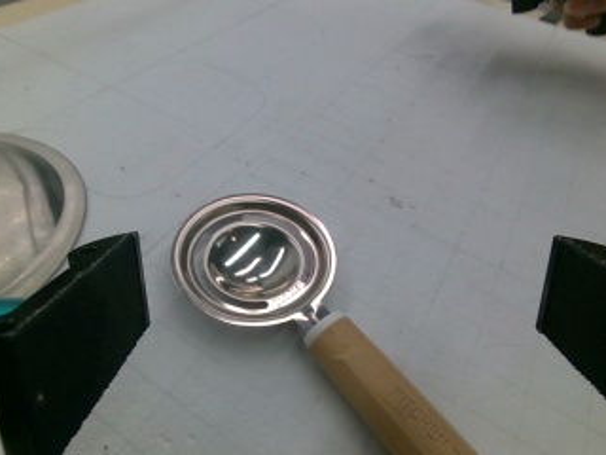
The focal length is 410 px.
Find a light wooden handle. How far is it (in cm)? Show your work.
Location: (392, 393)
Endpoints: (363, 420), (406, 380)
Apparent span = √((406 - 363)² + (420 - 380)²) = 59 px
Actual span ≈ 2.1 cm
Distance from the camera = focal length · actual span / apparent span = 410 · 2.1 / 59 = 14.6 cm
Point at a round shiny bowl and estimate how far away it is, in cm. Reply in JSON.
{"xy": [254, 258], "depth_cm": 19.4}
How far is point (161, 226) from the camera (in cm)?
20.9
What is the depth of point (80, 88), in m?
0.29
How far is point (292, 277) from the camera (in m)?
0.19
